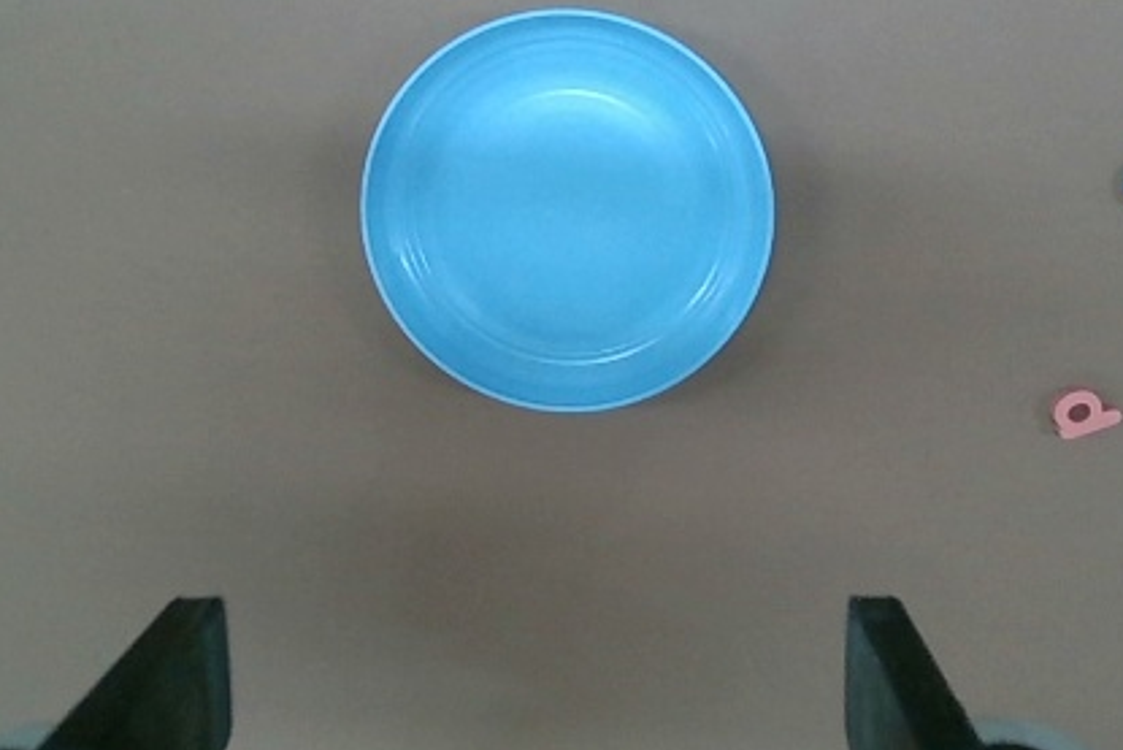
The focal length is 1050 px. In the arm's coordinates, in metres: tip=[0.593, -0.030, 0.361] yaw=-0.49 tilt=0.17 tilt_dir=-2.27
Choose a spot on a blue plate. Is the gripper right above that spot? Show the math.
Blue plate: at (564, 177)
Spot straight below the gripper: (611, 162)
Gap right in the picture ≈ -0.024 m
Gap up in the picture ≈ -0.007 m
Picture right, in the arm's axes = (cos(yaw), sin(yaw)) = (cos(-0.49), sin(-0.49)) = (0.882, -0.471)
Picture up, in the arm's axes = (-sin(yaw), cos(yaw)) = (0.471, 0.882)
Move = gap right * picture right + gap up * picture up = -0.024 * (0.882, -0.471) + (-0.007) * (0.471, 0.882) = (-0.024, 0.005) m
New position = tip + move = (0.593, -0.030) + (-0.024, 0.005) = (0.569, -0.025) m
Distance to move = sqrt((-0.024)^2 + 0.005^2) = 0.025 m
Lined up (within 0.02 m)? 0.025 >= 0.02, so no
